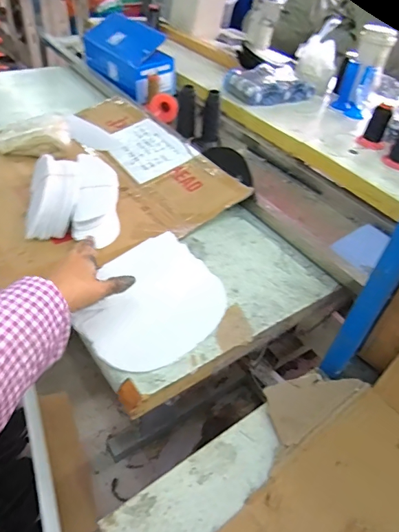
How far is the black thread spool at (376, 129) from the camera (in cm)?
90.6
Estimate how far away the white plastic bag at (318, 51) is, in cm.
115.8
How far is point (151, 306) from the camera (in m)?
0.587
